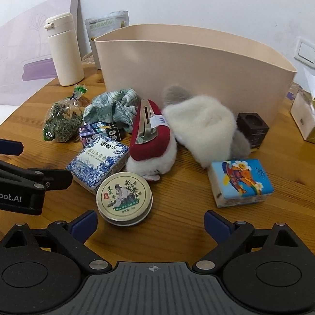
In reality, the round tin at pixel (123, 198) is 54 mm wide.
